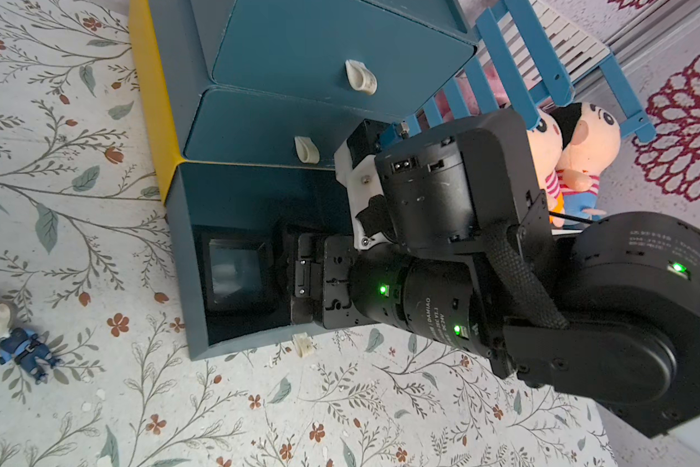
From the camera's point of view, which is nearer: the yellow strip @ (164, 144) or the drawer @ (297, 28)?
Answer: The drawer
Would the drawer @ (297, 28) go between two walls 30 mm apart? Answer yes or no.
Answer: No
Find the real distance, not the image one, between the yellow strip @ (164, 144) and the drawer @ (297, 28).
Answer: 0.159 m
